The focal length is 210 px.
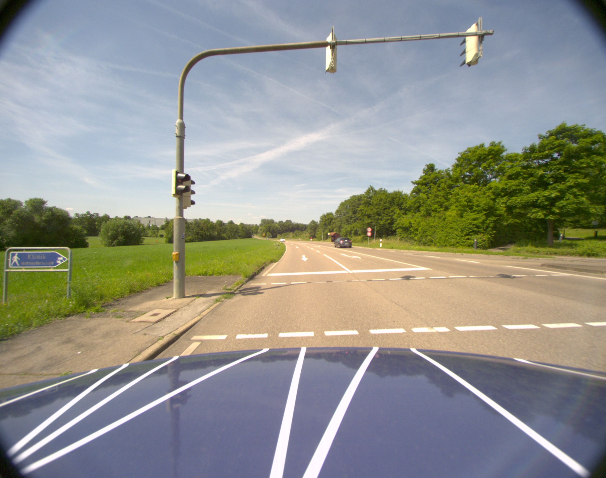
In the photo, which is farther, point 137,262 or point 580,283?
point 137,262

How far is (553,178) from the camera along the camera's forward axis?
15.7 m

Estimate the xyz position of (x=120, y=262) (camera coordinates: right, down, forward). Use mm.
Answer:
(-13922, 1629, 16139)

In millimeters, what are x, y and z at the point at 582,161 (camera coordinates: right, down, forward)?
(19403, -5537, 14835)

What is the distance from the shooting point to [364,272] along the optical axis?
31.7 ft

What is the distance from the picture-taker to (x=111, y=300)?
516 cm

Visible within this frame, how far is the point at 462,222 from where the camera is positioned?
23.0 meters

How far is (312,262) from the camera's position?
1426 cm

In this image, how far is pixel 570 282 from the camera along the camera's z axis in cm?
674

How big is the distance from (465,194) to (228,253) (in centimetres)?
2639

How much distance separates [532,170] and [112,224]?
10859 centimetres

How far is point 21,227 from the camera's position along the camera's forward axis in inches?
2039

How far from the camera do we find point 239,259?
14.3 meters

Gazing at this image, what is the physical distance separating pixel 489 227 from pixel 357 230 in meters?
32.9

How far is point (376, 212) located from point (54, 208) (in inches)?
3243

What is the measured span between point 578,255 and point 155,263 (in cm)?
3004

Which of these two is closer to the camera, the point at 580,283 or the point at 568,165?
the point at 580,283

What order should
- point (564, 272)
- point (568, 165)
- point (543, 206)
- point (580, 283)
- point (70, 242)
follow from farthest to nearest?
point (70, 242) > point (543, 206) > point (568, 165) > point (564, 272) > point (580, 283)

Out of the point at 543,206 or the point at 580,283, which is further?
the point at 543,206

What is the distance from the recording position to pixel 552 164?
51.2 ft

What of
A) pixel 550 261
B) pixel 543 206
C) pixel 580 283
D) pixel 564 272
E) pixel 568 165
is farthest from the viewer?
pixel 543 206

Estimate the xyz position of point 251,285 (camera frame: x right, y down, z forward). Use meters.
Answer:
(-1.91, 1.62, 7.81)

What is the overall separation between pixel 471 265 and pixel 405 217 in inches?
1063
